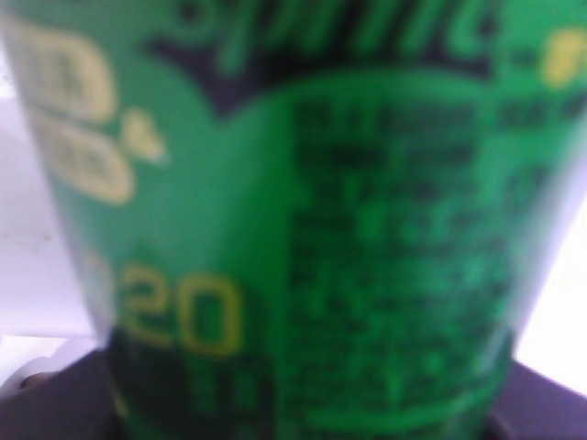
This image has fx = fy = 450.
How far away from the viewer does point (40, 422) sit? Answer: about 61 mm
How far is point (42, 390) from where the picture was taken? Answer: about 67 mm
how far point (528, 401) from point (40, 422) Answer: about 69 mm
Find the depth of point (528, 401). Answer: about 67 mm
